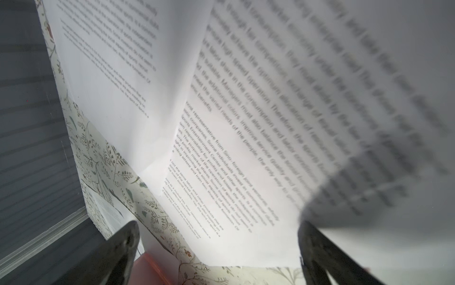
- is the gripper right of the sheet at column 315, row 134
A: Yes B: No
- B
- How far forward must the end effector still travel before its fingertips come level with the sheet at column 315, row 134? [m]
- 0.005 meters
- In the gripper's frame of reference, is the sheet at column 315, row 134 up or down from the jaws' axis, and how much?
A: 0.056 meters down B: 0.056 meters up
- B
